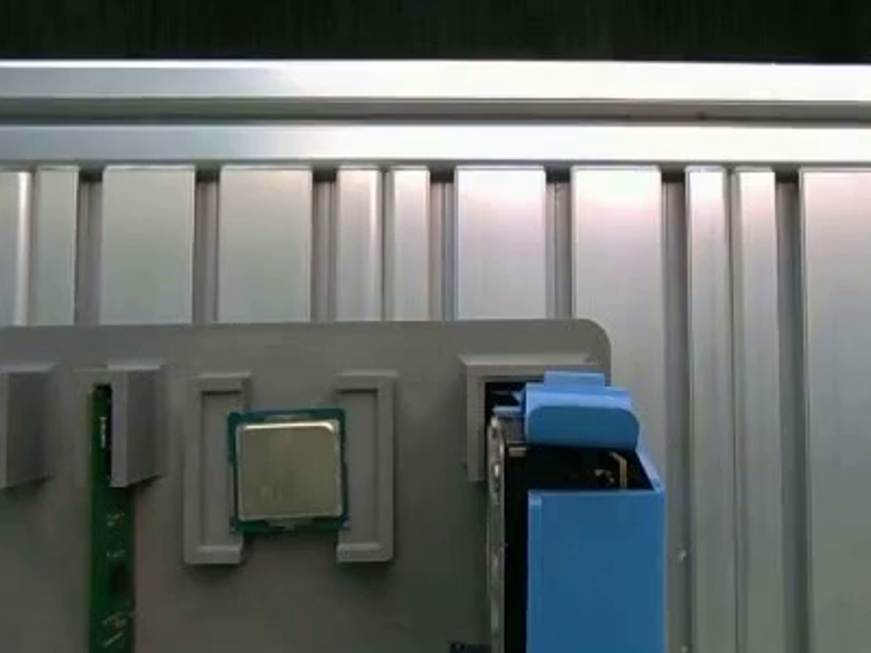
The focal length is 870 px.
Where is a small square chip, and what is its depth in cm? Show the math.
Pixel: (287, 453)
Edges: (285, 412), (290, 528)
Size in the image = √((290 − 285)² + (528 − 412)²) = 116 px
Real size ≈ 3.6 cm
Distance from the camera = focal length × real size ÷ size in the image = 870 × 3.6 ÷ 116 = 27.0 cm
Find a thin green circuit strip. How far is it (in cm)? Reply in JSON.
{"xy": [112, 523], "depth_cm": 25.8}
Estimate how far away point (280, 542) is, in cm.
27.4
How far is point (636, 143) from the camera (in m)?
0.30
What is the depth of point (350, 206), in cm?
29.1
